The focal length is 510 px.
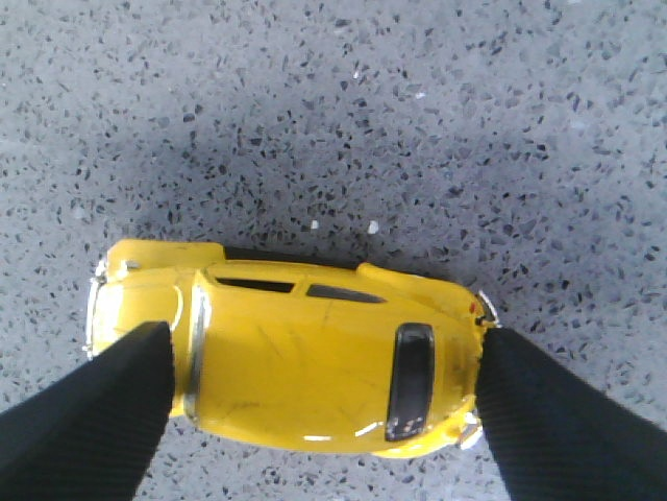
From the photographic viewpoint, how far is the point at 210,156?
155 millimetres

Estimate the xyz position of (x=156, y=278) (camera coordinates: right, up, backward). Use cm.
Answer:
(-4.0, -0.9, -11.8)

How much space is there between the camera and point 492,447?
11.2 cm

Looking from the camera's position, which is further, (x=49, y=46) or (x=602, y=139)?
(x=49, y=46)

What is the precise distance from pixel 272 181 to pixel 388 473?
3.56 inches

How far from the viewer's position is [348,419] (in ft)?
0.346

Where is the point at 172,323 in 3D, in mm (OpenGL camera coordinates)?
(-35, -19, -113)

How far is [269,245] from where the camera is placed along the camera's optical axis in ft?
0.501

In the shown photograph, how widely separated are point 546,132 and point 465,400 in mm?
73

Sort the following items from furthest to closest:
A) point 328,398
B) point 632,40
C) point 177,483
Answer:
point 177,483
point 632,40
point 328,398

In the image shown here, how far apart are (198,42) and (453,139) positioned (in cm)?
8.1

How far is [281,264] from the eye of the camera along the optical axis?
127 mm

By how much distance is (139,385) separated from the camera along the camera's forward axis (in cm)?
9.7

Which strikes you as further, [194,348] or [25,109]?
[25,109]

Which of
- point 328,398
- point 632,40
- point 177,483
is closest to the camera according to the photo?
point 328,398

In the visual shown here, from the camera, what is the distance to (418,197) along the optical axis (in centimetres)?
14.4

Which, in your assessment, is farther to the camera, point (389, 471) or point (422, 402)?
point (389, 471)

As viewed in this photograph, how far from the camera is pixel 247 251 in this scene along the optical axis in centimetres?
15.1

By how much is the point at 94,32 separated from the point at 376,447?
0.146 meters

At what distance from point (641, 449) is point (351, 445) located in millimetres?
54

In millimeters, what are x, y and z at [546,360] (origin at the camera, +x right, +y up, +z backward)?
(42, -23, -100)

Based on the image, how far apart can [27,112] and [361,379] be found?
0.138 meters

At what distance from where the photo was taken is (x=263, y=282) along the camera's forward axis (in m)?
0.116
